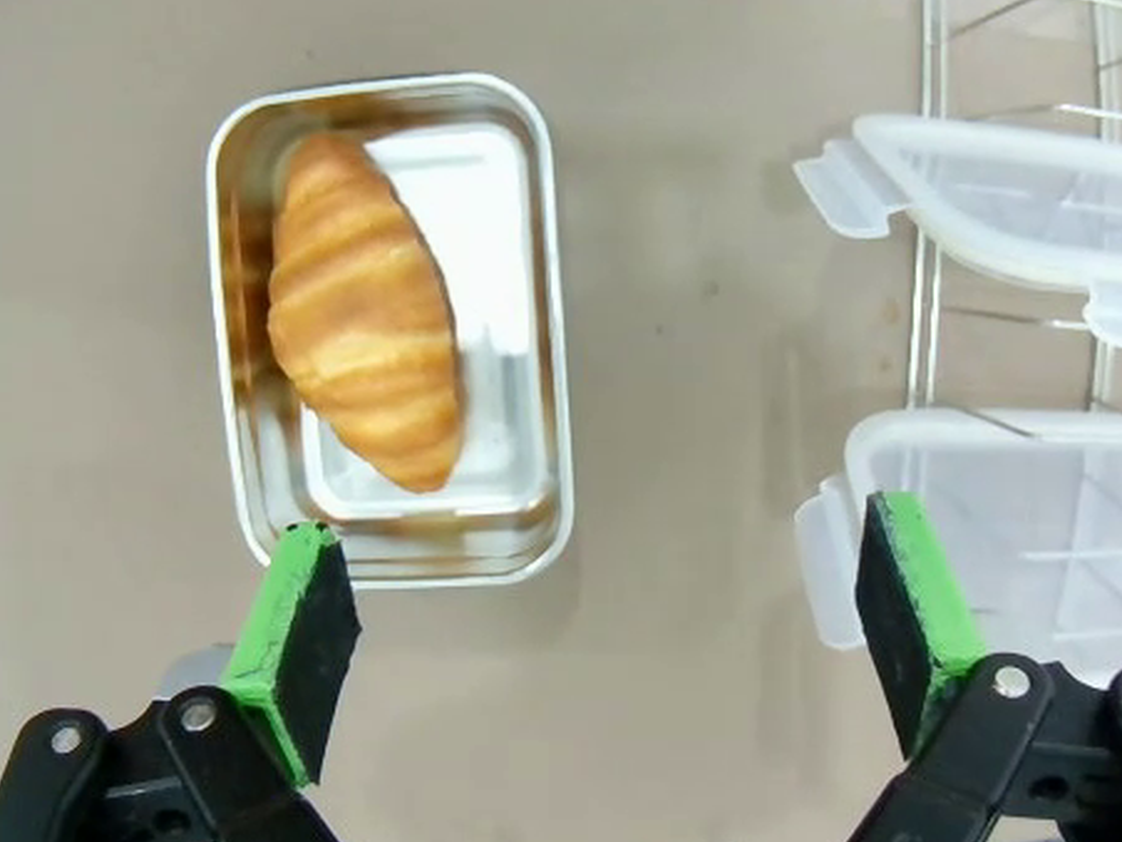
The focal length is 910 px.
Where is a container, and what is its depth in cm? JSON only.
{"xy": [457, 142], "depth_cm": 36.3}
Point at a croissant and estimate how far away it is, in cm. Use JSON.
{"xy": [358, 304], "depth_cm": 32.3}
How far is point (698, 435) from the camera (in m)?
0.376
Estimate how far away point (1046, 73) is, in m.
0.359
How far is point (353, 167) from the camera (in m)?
0.341
